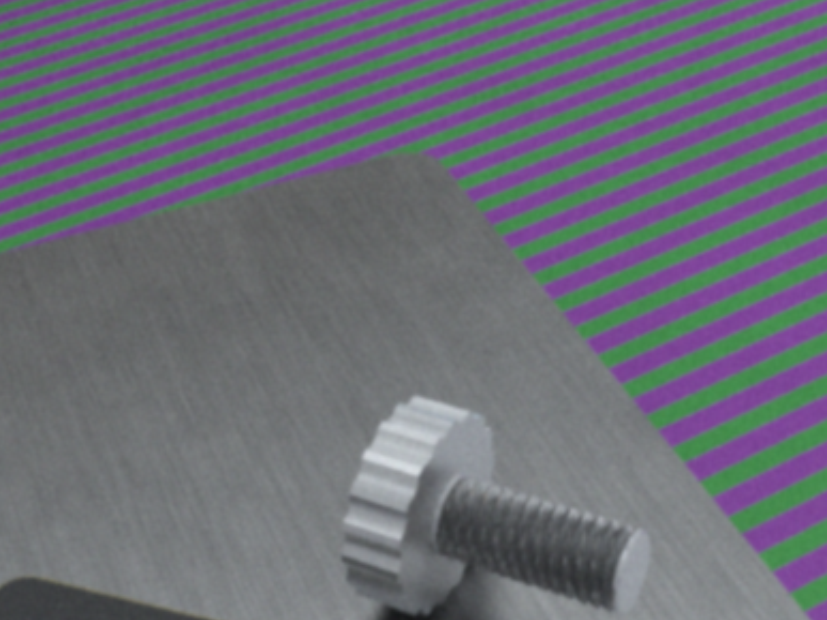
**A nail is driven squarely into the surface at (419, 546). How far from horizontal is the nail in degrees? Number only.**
1

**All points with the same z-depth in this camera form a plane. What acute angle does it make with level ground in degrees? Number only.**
54

